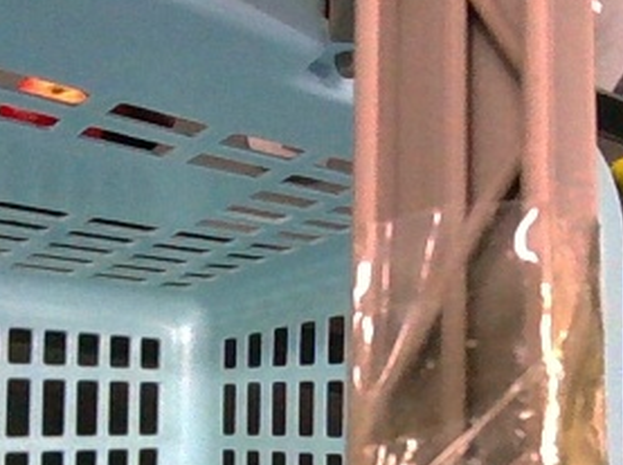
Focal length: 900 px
Q1. Range to the point at [324, 39]?
A. 0.53 m B. 0.30 m C. 0.17 m D. 0.94 m
A1. C

Q2. What's the straight distance from the point at [147, 23] over to the point at [522, 214]?
A. 0.03 m B. 0.06 m C. 0.11 m
A2. C

Q3. Estimate depth: the point at [507, 151].
A. 0.04 m B. 0.12 m C. 0.07 m D. 0.20 m
A3. C

